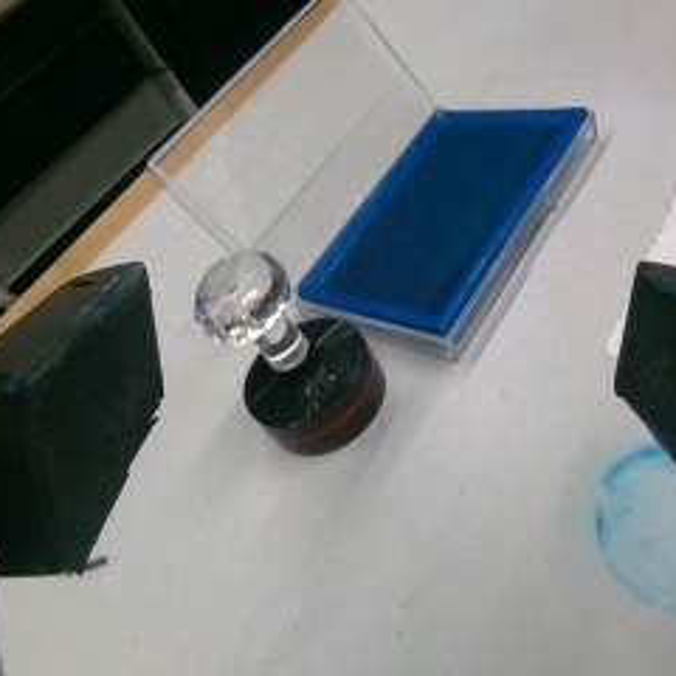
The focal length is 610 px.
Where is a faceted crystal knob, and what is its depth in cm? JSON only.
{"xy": [243, 291], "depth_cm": 19.9}
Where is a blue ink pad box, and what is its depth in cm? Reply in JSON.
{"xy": [409, 274], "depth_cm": 25.7}
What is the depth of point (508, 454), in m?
0.202
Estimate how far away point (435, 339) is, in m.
0.229
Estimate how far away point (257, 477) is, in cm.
24.1
